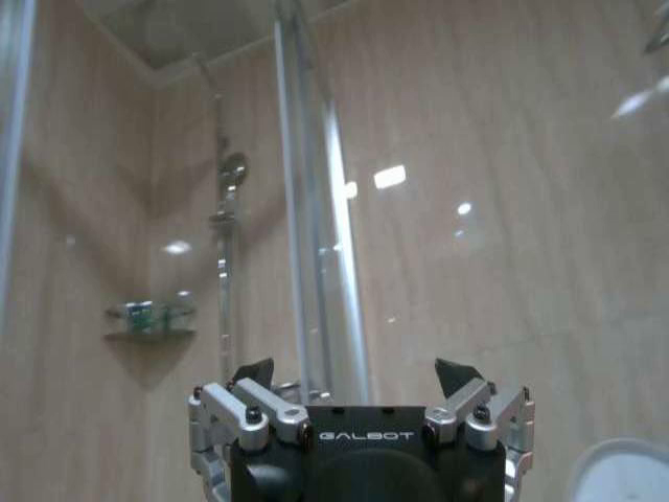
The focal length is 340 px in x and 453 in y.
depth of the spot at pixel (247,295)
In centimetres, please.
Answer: 128 cm
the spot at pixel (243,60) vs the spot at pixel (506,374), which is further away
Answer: The spot at pixel (243,60)
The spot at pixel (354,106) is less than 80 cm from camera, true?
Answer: No
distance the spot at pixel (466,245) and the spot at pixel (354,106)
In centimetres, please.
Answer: 58 cm
